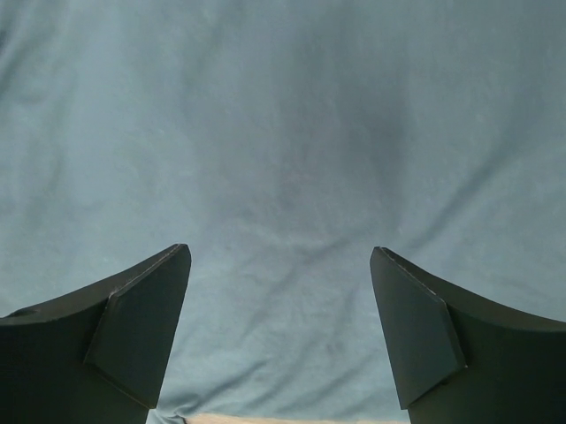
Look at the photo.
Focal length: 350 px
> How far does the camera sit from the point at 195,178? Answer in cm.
That's 26.3 centimeters.
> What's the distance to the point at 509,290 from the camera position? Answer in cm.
The point at 509,290 sits about 21.1 centimeters away.
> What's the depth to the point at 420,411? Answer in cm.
Its depth is about 9.6 centimeters.
